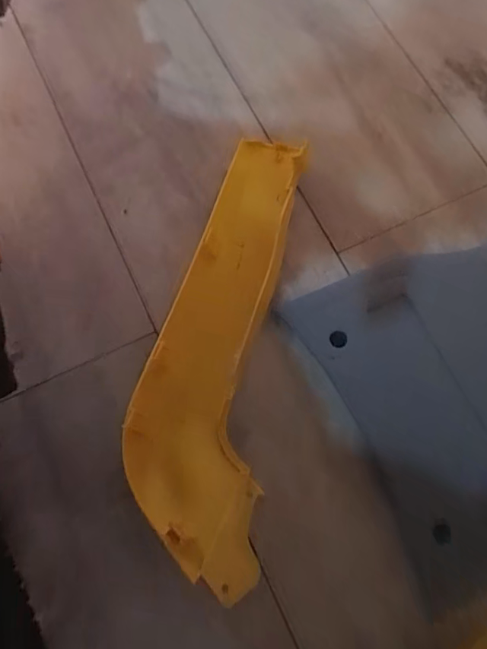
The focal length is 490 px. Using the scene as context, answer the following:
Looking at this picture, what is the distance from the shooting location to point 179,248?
50.4 cm

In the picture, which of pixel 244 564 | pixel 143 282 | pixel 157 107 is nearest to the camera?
pixel 244 564

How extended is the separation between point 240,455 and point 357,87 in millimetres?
432

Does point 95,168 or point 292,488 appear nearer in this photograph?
point 292,488

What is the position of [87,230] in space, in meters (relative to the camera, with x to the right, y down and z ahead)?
(-0.162, -0.098, 0.507)

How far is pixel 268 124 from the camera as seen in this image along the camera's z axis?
1.801 ft

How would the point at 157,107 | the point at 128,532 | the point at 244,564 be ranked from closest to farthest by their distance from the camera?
the point at 244,564 < the point at 128,532 < the point at 157,107

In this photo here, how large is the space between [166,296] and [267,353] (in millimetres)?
116

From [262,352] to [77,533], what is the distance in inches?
8.92

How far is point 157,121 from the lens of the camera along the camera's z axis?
21.50 inches

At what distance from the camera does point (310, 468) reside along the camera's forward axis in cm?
44.1

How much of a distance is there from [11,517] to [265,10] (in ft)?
2.034

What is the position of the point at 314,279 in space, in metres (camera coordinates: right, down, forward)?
(0.070, -0.045, 0.482)

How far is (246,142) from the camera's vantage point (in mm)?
525

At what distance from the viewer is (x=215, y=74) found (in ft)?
1.875

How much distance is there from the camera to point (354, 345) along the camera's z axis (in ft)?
1.470

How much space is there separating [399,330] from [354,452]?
12.0 cm

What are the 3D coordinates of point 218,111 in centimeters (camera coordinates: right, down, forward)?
(-2.9, -24.4, 55.6)

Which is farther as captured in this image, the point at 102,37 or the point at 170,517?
the point at 102,37

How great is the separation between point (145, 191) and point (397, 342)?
0.994ft

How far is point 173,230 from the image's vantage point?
509 millimetres

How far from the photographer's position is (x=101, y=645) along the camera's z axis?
1.282 ft
